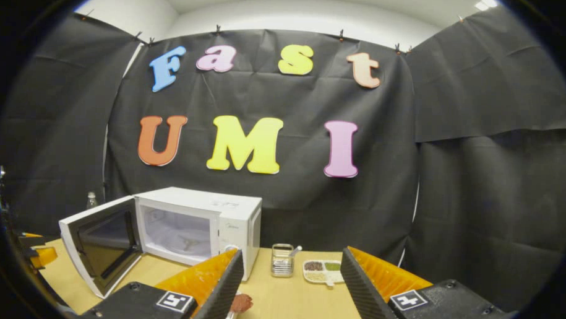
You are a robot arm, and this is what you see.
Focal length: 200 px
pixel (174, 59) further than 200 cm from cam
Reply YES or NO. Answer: NO
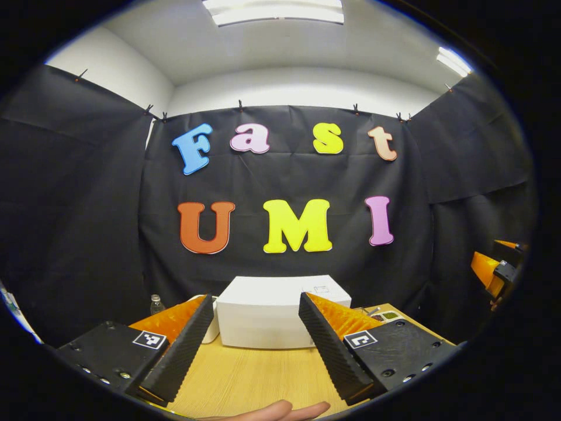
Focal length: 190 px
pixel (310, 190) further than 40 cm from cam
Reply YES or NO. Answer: YES
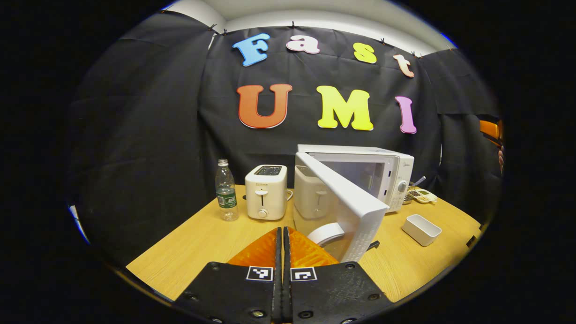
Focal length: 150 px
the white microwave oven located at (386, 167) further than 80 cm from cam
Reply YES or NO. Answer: NO
